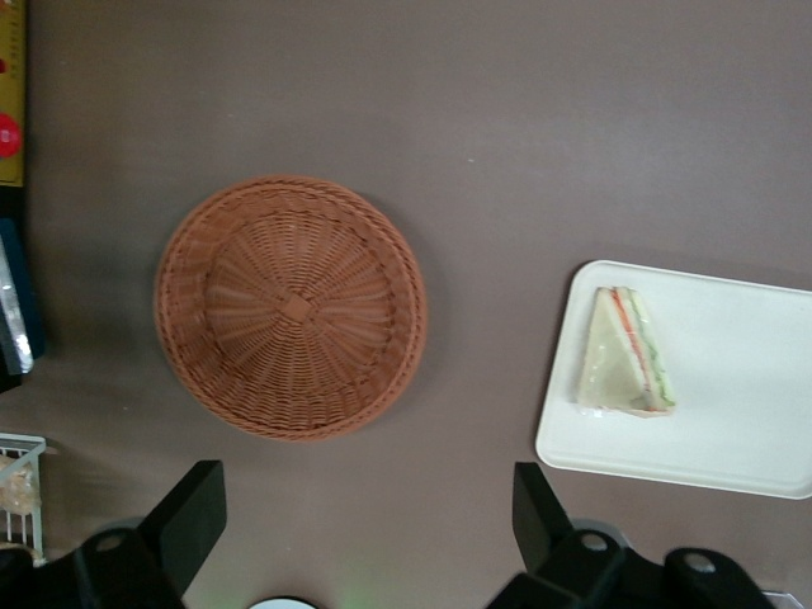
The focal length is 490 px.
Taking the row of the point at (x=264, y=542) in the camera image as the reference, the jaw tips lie above it.
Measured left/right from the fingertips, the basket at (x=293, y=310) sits 0.12 m to the left.
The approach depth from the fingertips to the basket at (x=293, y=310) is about 0.41 m.
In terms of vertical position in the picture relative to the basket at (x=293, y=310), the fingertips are further down.
